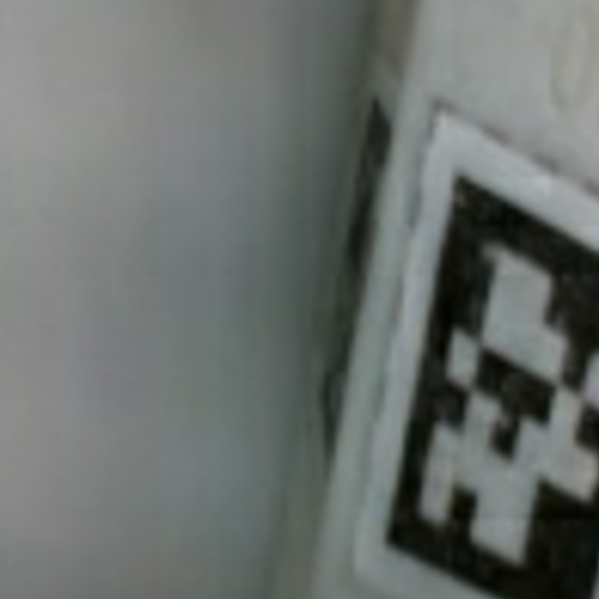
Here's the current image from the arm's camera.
Input: In this picture, how far from the camera is pixel column 216, row 571? Round it.
Output: It's about 12 centimetres away.
Input: How far is pixel column 534, row 88 from me, looking through this camera? Round it.
Output: The depth is 8 centimetres.
Input: How far from the camera would you say pixel column 216, row 327 is? Round it.
Output: 11 centimetres, roughly.
Input: Could you tell me how far apart pixel column 534, row 88 and pixel column 430, row 400 really are? Round it.
Output: 2 centimetres
Input: Quick one: pixel column 430, row 400 or pixel column 229, row 278, which is farther out from the camera?
Output: I'd go with pixel column 229, row 278.
Input: In this image, is pixel column 247, row 241 over 20 centimetres away from the camera? Reply YES or NO.
Output: NO
